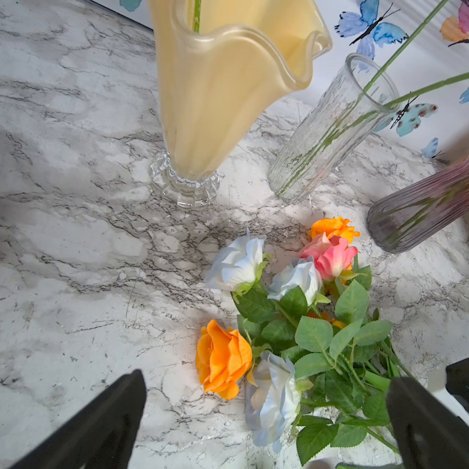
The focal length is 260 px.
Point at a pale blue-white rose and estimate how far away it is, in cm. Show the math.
Location: (299, 274)
Edges: (275, 275), (321, 282)
Span in the image = sqrt((321 - 275)**2 + (282 - 275)**2) = 47 px
Physical span ~ 5.4 cm
Distance from the camera = focal length * physical span / span in the image = 260 * 5.4 / 47 = 29.9 cm
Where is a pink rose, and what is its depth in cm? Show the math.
Location: (333, 255)
Edges: (314, 239), (345, 269)
Span in the image = sqrt((345 - 314)**2 + (269 - 239)**2) = 43 px
Physical span ~ 5.4 cm
Distance from the camera = focal length * physical span / span in the image = 260 * 5.4 / 43 = 32.7 cm
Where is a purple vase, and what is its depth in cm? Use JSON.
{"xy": [414, 212], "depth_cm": 41.5}
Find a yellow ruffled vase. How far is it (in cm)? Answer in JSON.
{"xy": [231, 67], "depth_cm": 17.1}
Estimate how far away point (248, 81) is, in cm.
18.3
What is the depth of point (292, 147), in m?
0.369
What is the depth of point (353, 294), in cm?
25.9
